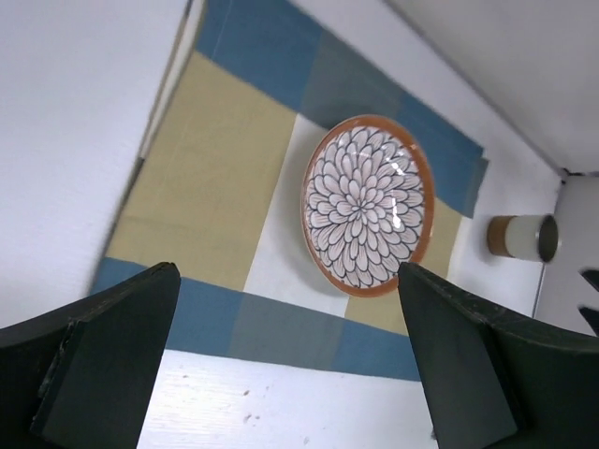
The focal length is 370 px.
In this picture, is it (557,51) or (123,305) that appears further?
(557,51)

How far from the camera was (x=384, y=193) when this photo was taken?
0.459m

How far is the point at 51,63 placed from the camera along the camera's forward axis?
27.3 centimetres

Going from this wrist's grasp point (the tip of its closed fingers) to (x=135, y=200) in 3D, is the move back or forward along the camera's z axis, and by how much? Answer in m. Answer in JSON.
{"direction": "forward", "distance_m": 0.157}

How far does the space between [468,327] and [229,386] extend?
0.329m

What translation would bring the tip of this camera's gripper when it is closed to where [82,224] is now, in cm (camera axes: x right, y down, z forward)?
(-16.9, -2.0, 14.0)

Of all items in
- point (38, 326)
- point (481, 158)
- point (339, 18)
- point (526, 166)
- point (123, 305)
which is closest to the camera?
point (38, 326)

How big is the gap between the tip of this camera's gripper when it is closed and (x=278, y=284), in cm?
24.4

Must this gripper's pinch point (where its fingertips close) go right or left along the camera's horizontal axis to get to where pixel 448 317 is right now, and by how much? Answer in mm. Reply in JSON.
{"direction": "right", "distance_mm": 46}

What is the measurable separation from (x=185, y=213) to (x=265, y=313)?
132mm

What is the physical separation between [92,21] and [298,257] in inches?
10.95

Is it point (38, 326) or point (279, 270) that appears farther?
point (279, 270)

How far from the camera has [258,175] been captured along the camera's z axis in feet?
1.211

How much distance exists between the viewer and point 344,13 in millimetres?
424

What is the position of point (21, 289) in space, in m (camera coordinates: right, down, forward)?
(-0.209, 0.045, 0.271)

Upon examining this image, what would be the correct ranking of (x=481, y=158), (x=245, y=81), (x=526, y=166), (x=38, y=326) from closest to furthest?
(x=38, y=326), (x=245, y=81), (x=481, y=158), (x=526, y=166)

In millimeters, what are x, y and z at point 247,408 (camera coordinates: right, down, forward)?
(-57, 186, 379)

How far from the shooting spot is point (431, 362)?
0.376ft

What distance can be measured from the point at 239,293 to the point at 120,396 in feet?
0.865

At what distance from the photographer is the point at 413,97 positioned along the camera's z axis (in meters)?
0.488

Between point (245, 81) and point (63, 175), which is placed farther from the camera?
point (245, 81)

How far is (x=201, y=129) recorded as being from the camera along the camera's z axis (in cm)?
33.5

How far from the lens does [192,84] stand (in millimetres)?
328

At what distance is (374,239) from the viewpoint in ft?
1.490

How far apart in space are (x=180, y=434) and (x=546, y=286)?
0.771 metres

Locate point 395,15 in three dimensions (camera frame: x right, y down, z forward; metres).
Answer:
(0.121, -0.279, 0.471)

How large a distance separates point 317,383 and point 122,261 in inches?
10.23
